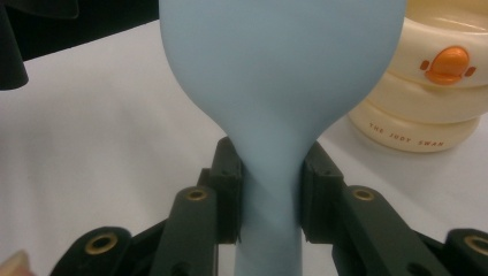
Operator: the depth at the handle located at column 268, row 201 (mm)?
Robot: About 81 mm
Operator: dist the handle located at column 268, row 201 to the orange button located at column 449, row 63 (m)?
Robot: About 0.142 m
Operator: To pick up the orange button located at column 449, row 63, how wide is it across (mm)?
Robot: About 19 mm
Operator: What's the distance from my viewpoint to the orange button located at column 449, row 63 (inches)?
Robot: About 5.6 in
